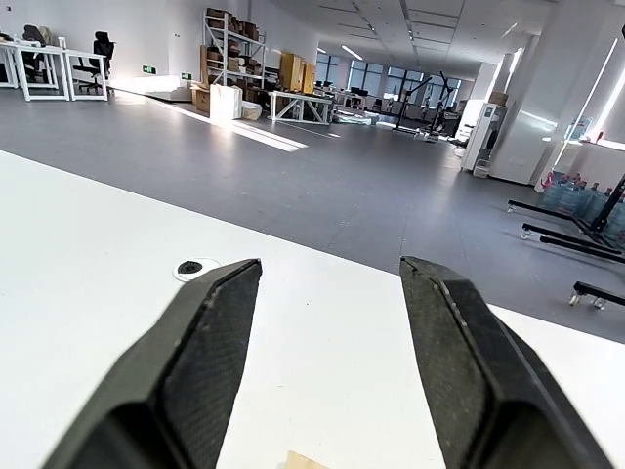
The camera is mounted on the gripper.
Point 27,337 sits 0.25 m from the camera.
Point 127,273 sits 0.34 m from the camera.
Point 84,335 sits 0.26 m from the camera.
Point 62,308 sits 0.28 m from the camera.
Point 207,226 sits 0.46 m from the camera.
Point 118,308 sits 0.29 m from the camera.
